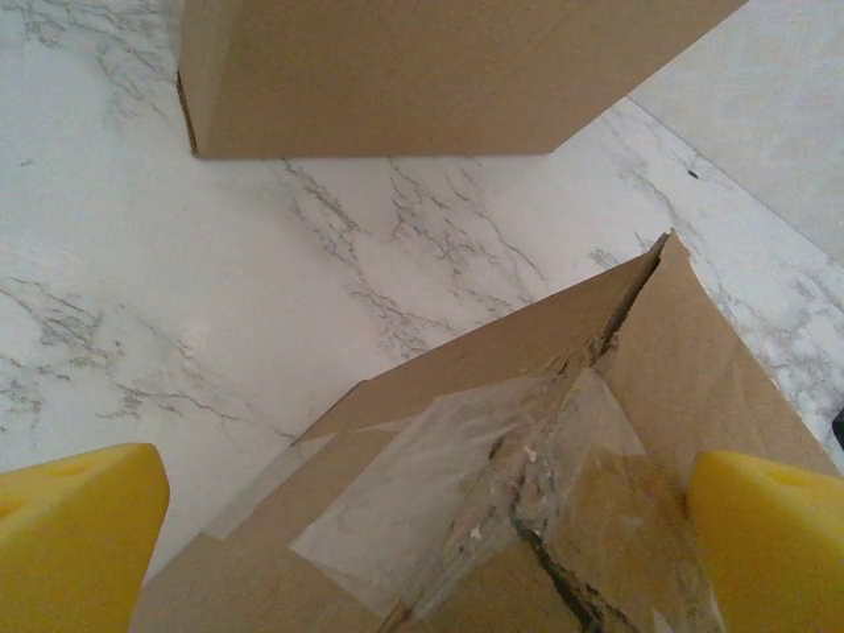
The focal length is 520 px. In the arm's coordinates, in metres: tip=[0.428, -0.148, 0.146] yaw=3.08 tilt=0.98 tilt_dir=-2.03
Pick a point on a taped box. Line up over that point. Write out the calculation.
Taped box: at (491, 487)
Spot straight below the gripper: (425, 475)
Error right in the picture ≈ 0.000 m
Error up in the picture ≈ -0.002 m
Picture right, in the arm's axes = (cos(yaw), sin(yaw)) = (cos(3.08), sin(3.08)) = (-0.998, 0.062)
Picture up, in the arm's axes = (-sin(yaw), cos(yaw)) = (-0.062, -0.998)
Move = error right * picture right + error up * picture up = 0.000 * (-0.998, 0.062) + (-0.002) * (-0.062, -0.998) = (0.000, 0.002) m
New position = tip + move = (0.428, -0.148) + (0.000, 0.002) = (0.428, -0.146) m
Distance to move = sqrt(0.000^2 + 0.002^2) = 0.002 m
Already lined up (within 0.02 m)? 0.002 < 0.02, so yes
